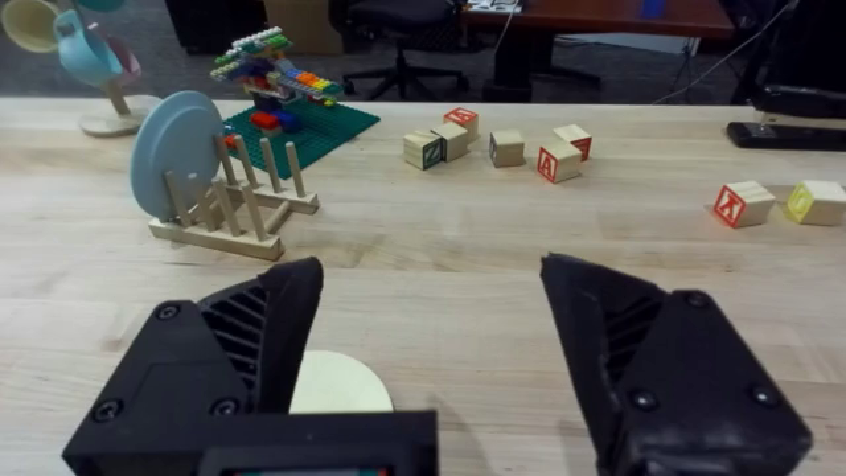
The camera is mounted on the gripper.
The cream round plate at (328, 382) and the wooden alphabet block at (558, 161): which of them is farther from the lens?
wooden alphabet block
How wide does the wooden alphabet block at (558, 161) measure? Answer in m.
0.042
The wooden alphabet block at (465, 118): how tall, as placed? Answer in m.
0.031
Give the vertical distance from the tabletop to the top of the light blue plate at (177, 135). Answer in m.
0.115
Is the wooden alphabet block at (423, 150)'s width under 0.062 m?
Yes
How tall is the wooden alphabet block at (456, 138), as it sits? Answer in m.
0.031
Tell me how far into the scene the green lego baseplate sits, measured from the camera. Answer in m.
0.580
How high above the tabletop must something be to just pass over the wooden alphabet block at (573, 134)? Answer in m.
0.031
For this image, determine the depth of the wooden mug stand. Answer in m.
0.421
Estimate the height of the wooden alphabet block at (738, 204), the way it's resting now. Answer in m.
0.031
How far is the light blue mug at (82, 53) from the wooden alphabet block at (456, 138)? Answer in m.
0.408
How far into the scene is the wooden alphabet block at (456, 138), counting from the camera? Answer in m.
0.516
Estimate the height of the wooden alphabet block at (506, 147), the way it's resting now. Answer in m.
0.032
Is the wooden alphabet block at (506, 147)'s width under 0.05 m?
Yes
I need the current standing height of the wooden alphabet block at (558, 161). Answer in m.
0.031
